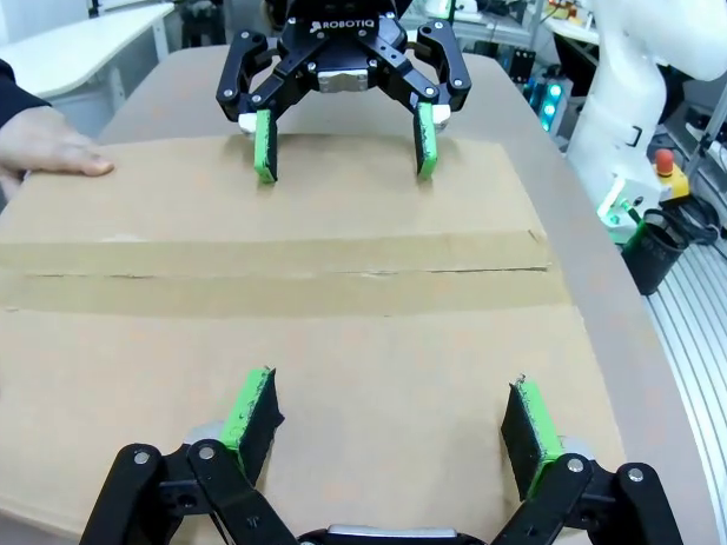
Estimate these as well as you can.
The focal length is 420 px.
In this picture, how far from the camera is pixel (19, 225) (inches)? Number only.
7.9
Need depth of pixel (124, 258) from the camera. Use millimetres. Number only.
189
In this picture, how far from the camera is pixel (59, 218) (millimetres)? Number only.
205
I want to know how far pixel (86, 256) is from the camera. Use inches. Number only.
7.5
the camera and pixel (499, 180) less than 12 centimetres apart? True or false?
false
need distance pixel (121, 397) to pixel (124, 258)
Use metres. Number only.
0.075
